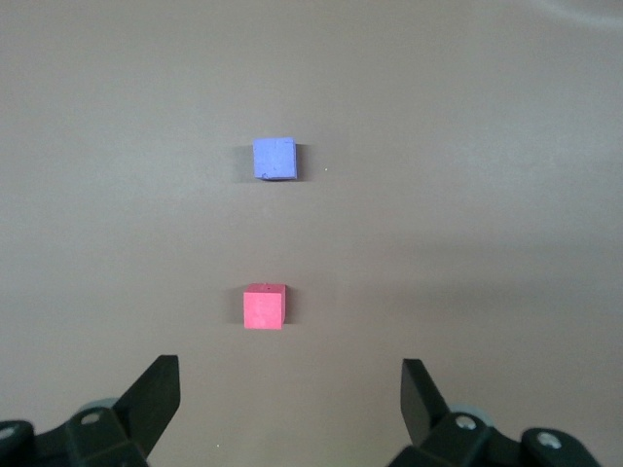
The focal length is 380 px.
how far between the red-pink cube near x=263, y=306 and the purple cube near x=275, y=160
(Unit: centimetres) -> 23 centimetres
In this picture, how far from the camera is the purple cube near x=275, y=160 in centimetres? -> 57 centimetres
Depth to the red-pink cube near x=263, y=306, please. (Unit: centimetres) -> 59 centimetres
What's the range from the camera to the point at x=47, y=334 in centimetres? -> 66 centimetres
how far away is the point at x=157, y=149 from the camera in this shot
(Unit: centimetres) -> 63 centimetres
